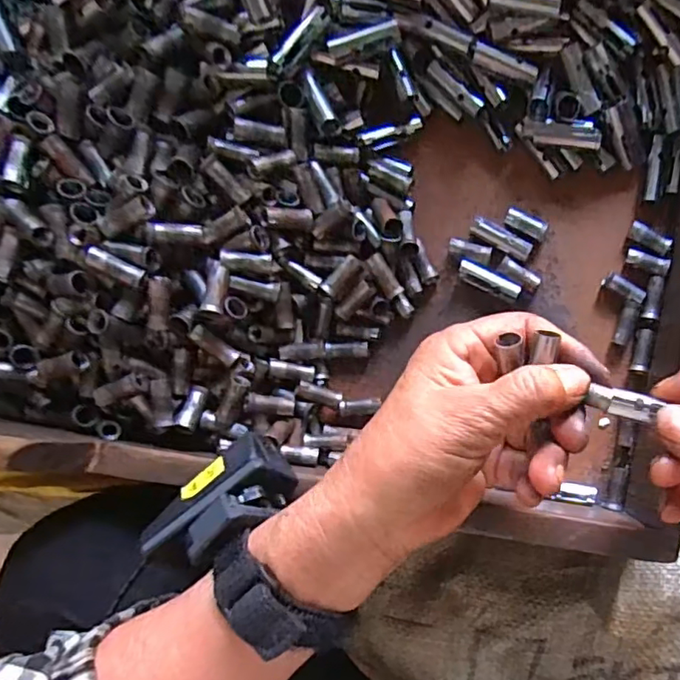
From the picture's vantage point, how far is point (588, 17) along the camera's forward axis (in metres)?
0.308

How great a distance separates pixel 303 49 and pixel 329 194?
0.229ft

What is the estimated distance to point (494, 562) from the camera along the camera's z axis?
0.327 metres

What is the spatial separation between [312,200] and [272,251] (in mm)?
35

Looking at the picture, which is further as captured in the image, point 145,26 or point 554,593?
point 145,26

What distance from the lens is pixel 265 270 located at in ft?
1.057

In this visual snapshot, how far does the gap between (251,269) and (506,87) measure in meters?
0.171

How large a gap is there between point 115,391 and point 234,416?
0.191 feet

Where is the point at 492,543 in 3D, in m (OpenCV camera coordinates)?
(0.096, 0.127, 0.333)

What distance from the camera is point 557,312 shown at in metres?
0.326

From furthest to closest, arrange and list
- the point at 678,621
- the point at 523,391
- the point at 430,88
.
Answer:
the point at 430,88 → the point at 678,621 → the point at 523,391

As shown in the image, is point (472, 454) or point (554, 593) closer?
point (472, 454)

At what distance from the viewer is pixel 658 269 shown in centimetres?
30.1

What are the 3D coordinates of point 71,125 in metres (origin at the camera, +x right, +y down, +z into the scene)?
(-0.121, -0.098, 0.339)

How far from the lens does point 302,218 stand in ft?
1.074

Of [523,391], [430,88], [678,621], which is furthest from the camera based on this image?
[430,88]

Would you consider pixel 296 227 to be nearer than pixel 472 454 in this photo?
No

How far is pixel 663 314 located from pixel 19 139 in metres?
0.338

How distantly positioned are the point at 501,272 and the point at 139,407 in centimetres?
20.7

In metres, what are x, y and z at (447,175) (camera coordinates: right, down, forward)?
(0.066, -0.093, 0.348)

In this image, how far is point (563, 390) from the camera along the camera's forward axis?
0.214m

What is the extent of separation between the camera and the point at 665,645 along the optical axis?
0.277m

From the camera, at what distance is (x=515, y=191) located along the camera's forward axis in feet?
1.110
